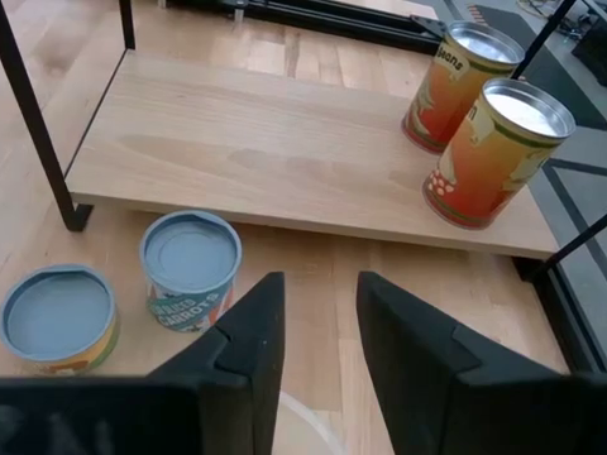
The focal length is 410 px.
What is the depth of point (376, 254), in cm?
36.6
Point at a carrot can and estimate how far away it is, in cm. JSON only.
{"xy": [519, 121], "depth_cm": 27.4}
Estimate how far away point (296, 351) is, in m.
0.295
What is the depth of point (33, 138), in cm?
24.6
